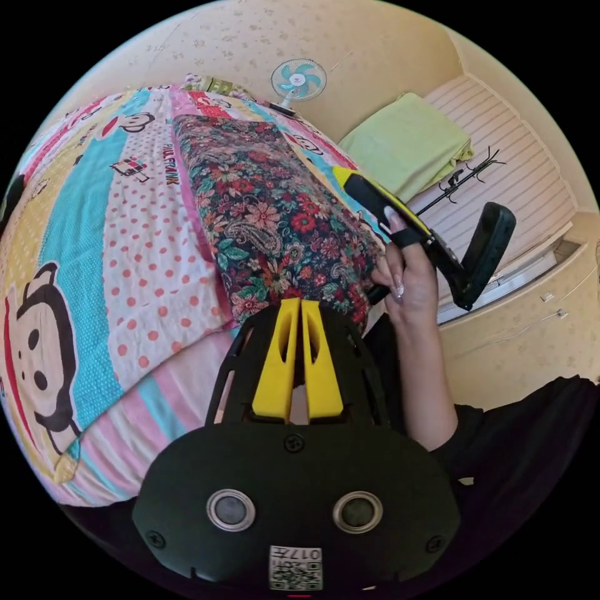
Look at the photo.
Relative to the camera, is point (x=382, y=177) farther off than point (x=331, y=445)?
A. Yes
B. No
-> A
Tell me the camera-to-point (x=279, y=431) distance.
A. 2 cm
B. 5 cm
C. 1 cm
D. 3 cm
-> B
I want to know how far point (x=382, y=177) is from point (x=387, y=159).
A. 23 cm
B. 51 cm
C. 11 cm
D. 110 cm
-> A
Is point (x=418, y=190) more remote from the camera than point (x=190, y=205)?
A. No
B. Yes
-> B
